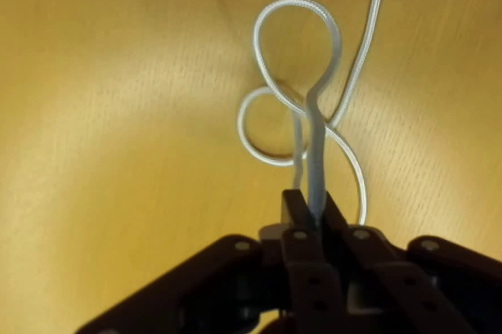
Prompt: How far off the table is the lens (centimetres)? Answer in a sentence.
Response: It's 37.4 cm up.

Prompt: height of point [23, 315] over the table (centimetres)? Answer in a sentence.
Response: Its height is 0.0 cm.

